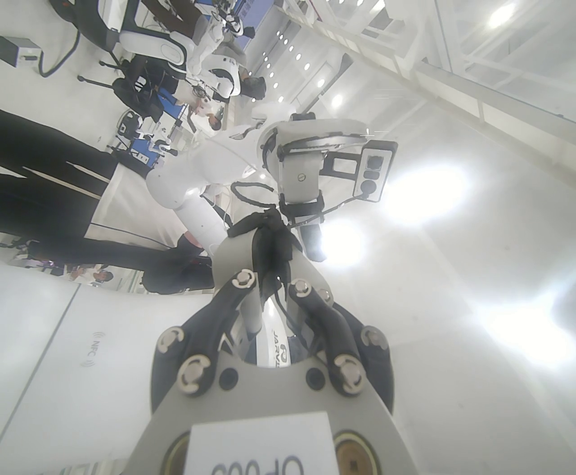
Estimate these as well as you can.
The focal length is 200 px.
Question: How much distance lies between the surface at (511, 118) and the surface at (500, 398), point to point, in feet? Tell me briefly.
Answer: The estimated distance from the surface at (500, 398) to the surface at (511, 118) is 15.5 ft.

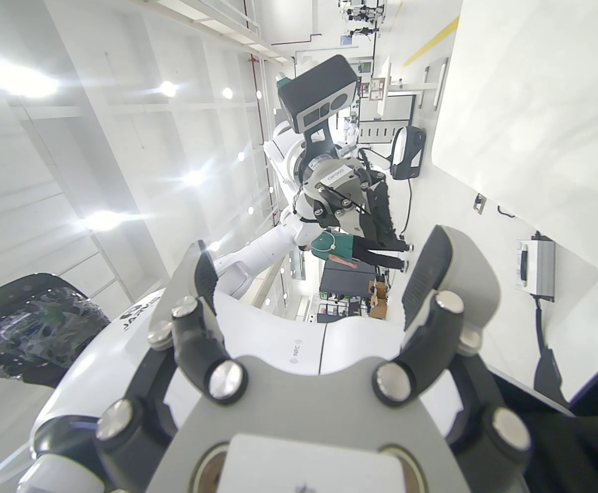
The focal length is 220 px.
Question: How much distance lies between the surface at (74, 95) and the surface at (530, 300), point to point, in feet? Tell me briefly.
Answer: The estimated distance from the surface at (530, 300) to the surface at (74, 95) is 18.5 ft.

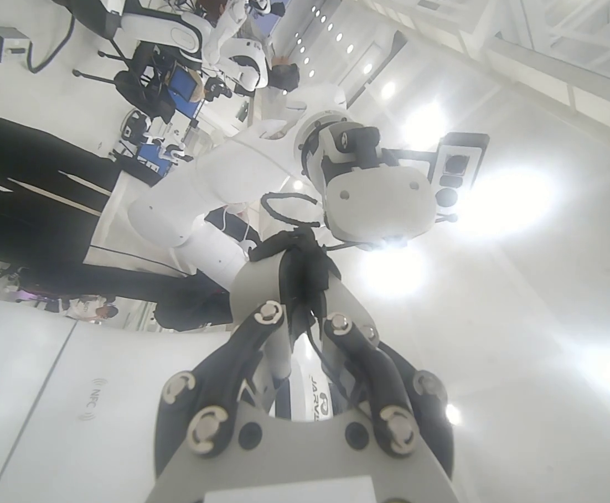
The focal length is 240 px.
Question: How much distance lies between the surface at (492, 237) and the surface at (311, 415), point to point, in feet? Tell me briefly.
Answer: The estimated distance from the surface at (311, 415) to the surface at (492, 237) is 16.0 ft.

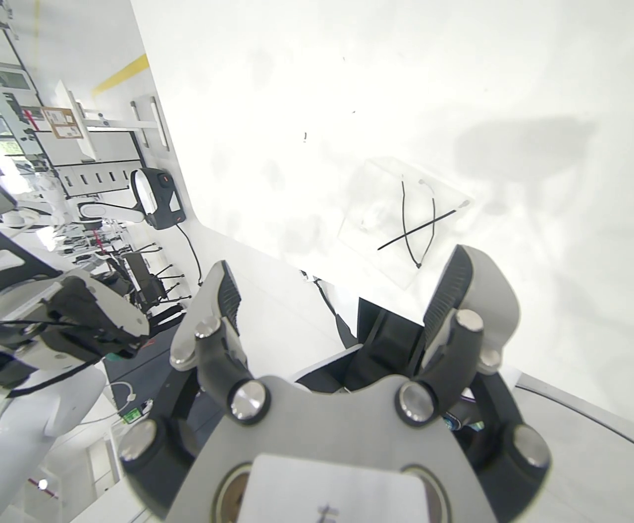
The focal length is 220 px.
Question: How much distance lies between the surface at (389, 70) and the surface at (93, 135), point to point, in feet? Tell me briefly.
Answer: The estimated distance from the surface at (93, 135) to the surface at (389, 70) is 12.6 ft.

